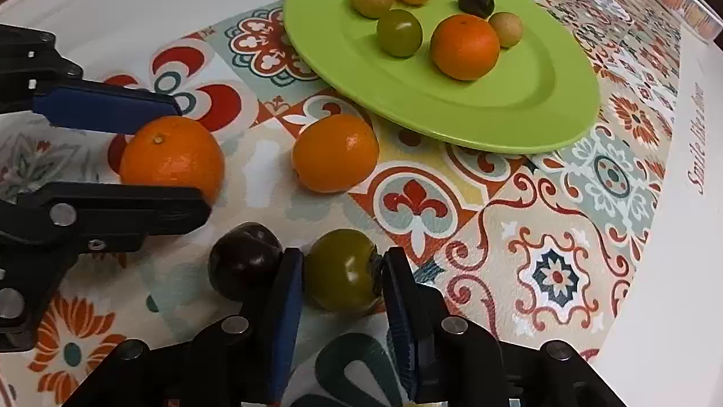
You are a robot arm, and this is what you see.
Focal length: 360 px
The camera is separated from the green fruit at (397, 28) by 18.9 cm.
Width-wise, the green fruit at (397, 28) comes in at 2.6 cm.
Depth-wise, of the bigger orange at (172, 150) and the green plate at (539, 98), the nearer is the bigger orange.
